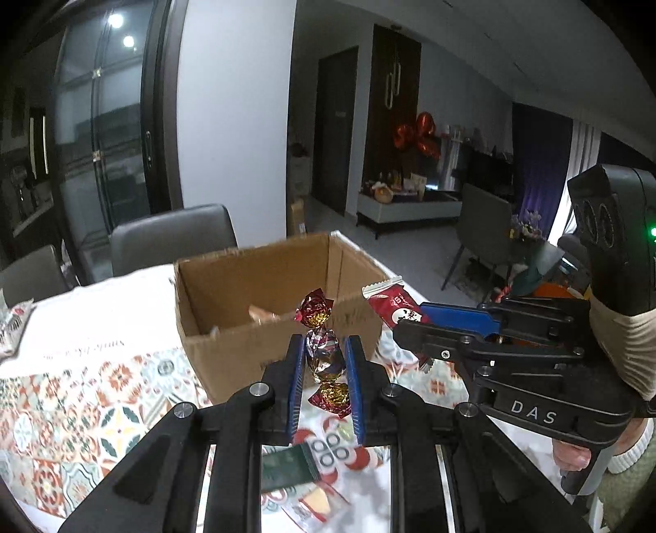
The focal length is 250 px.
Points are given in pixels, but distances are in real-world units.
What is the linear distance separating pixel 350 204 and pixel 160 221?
2.459 m

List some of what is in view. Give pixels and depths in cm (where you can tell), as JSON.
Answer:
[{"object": "patterned tablecloth", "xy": [82, 393]}, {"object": "foil-wrapped candy", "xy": [324, 355], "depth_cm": 11.4}, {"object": "open cardboard box", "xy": [263, 287], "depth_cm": 36.9}]

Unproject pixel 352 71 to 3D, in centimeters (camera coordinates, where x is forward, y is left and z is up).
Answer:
(206.3, -29.9, 226.5)

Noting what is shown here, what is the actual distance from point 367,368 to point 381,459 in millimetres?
233

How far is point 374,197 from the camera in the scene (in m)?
2.335

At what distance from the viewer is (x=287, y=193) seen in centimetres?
144.4

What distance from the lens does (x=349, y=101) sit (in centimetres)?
229.4

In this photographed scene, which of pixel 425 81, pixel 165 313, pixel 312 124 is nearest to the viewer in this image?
pixel 165 313

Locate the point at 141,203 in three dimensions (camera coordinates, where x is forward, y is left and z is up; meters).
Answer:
(1.105, 1.038, 0.424)

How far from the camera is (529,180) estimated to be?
117.88 inches

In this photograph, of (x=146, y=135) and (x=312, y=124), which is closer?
(x=146, y=135)

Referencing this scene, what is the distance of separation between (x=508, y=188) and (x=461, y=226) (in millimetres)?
3283

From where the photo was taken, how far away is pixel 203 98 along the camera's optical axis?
89.8 cm

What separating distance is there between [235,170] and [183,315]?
119.5cm

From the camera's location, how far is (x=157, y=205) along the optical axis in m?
1.141

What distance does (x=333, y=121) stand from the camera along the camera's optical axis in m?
2.688

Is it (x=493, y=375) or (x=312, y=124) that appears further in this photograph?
(x=312, y=124)

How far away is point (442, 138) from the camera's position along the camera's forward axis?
8.248ft
